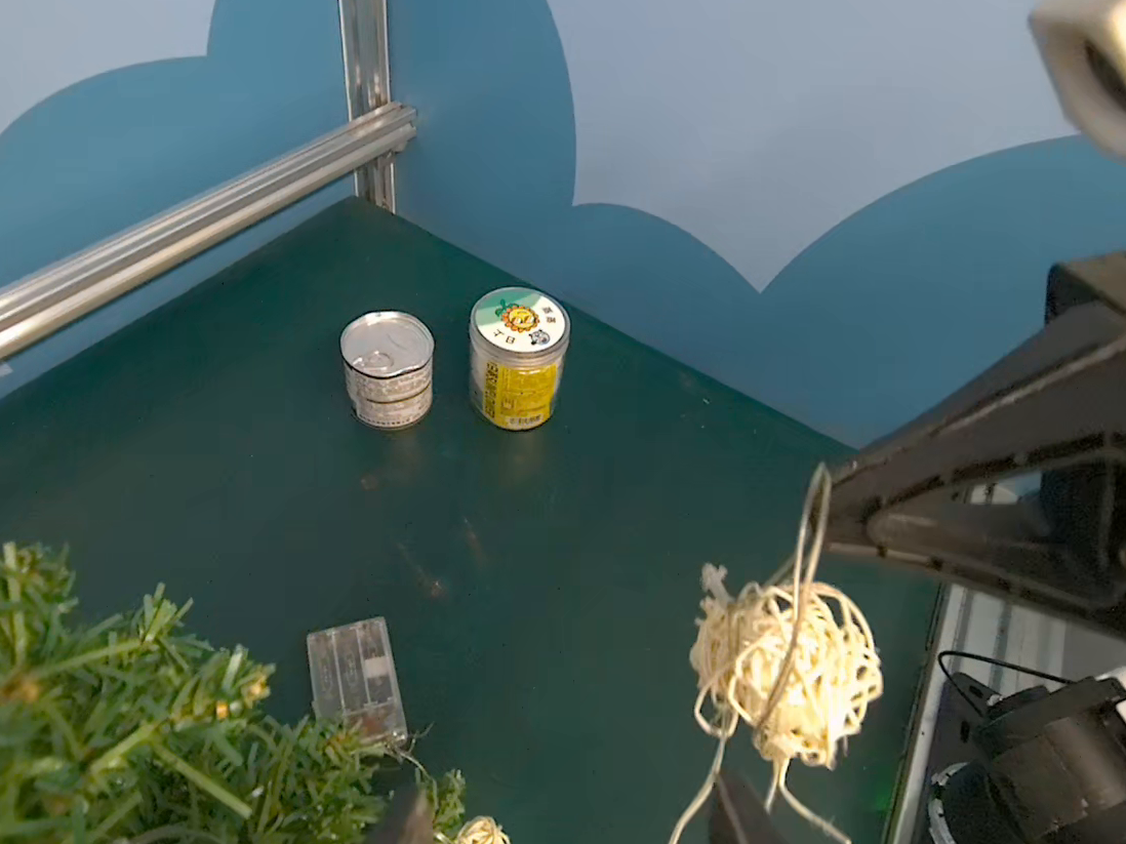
1. For the silver can at x=386, y=340, is its width over 30 mm?
A. No
B. Yes
B. Yes
2. The silver can at x=386, y=340 — depth?
A. 558 mm
B. 949 mm
A. 558 mm
